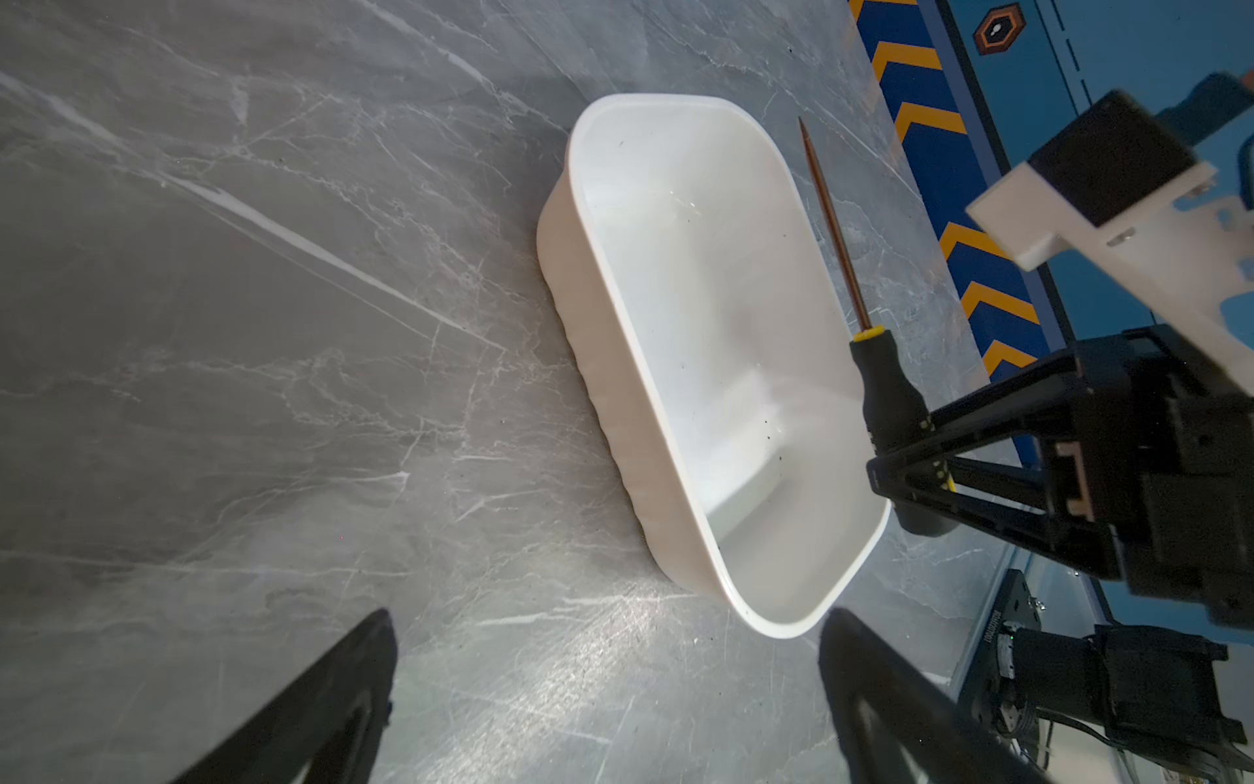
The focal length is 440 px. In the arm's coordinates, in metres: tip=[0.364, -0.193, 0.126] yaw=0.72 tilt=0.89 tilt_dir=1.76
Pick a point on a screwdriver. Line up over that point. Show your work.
Screwdriver: pixel (895, 412)
Going straight down, the gripper lands at: (470, 579)
Error right in the image ≈ 0.164 m
Error up in the image ≈ 0.067 m
Image right, in the arm's axes = (cos(yaw), sin(yaw)) = (cos(0.72), sin(0.72)) = (0.752, 0.659)
Image up, in the arm's axes = (-sin(yaw), cos(yaw)) = (-0.659, 0.752)
Move = error right * image right + error up * image up = 0.164 * (0.752, 0.659) + 0.067 * (-0.659, 0.752) = (0.079, 0.158) m
Goal = tip + move = (0.364, -0.193) + (0.079, 0.158) = (0.443, -0.035) m
Distance to move = sqrt(0.079^2 + 0.158^2) = 0.177 m
Lined up before moving (within 0.02 m)? 0.177 >= 0.02, so no
